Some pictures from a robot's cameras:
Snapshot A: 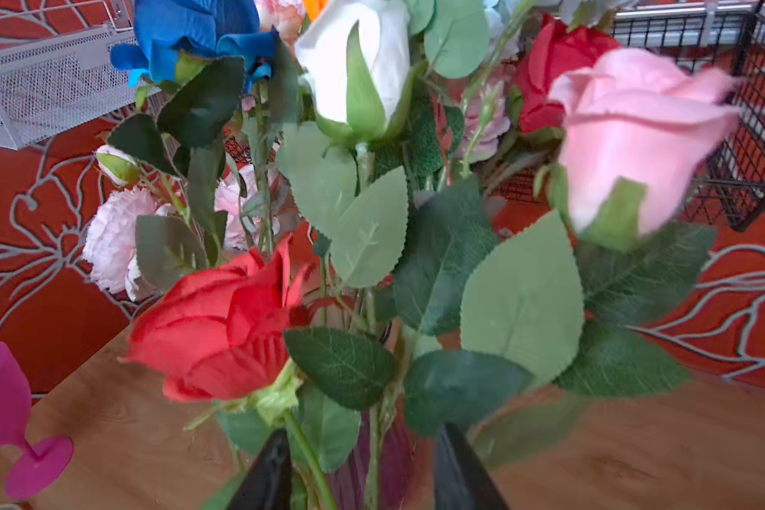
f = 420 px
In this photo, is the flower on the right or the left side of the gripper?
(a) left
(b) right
b
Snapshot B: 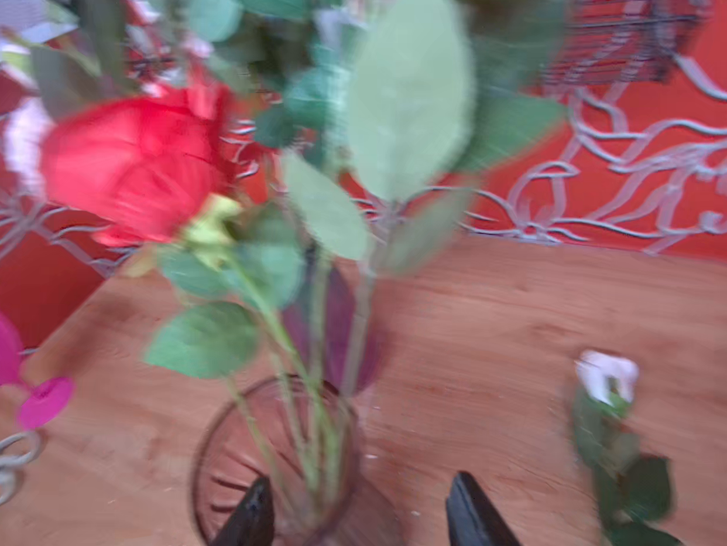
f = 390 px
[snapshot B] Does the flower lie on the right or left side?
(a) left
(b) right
a
